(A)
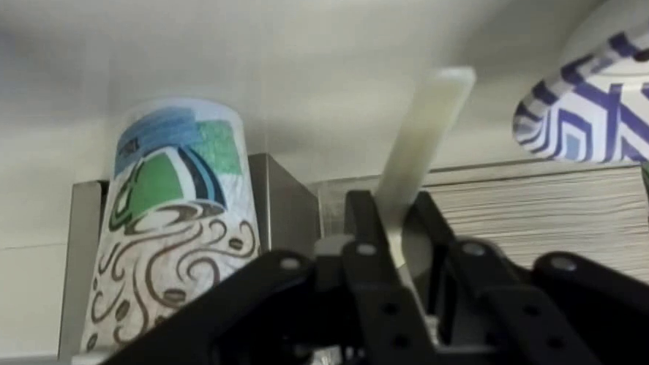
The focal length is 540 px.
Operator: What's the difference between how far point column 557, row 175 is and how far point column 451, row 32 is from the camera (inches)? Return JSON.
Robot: {"result_in": 7}
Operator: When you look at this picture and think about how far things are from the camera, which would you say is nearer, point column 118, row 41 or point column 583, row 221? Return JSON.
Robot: {"result": "point column 118, row 41"}
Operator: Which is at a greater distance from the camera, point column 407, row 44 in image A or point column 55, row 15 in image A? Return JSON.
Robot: {"result": "point column 407, row 44 in image A"}
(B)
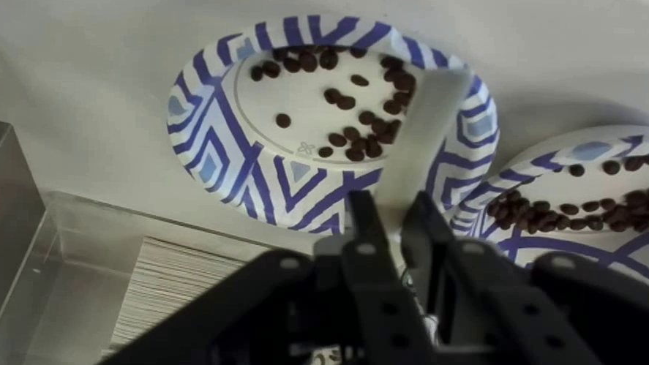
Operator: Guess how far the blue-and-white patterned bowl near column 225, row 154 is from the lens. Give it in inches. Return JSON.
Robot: {"result_in": 11}
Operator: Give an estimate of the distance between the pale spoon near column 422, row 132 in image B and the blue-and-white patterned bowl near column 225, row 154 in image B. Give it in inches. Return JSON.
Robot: {"result_in": 6}
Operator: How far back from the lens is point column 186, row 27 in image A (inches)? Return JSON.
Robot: {"result_in": 8}
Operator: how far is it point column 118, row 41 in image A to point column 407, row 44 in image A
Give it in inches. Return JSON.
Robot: {"result_in": 5}
